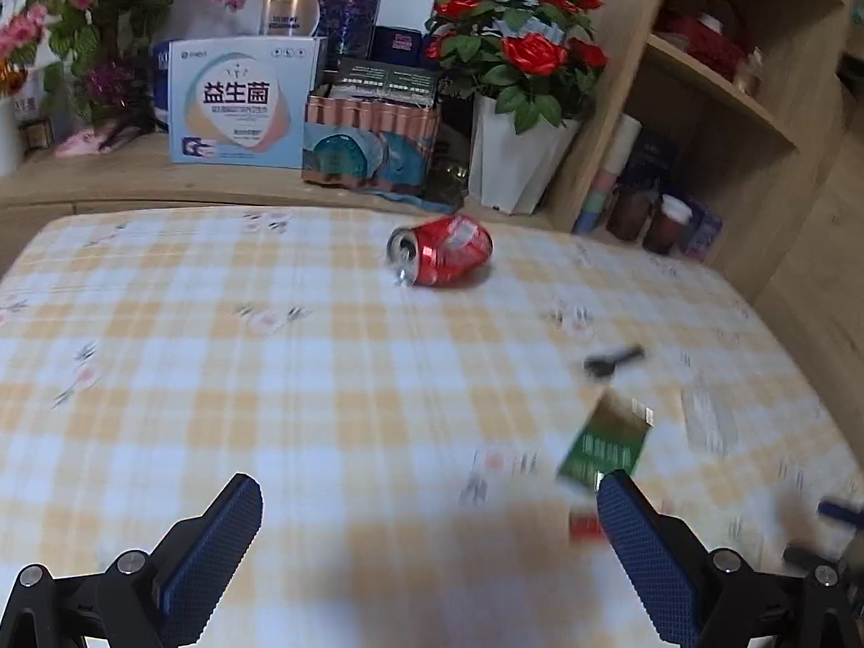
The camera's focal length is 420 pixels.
the crushed red cola can camera range: 38.5 centimetres.
breadth of the crushed red cola can: 10.9 centimetres.
the blue-white box at (239,93) / the crushed red cola can at (438,252) distance: 48.6 centimetres.
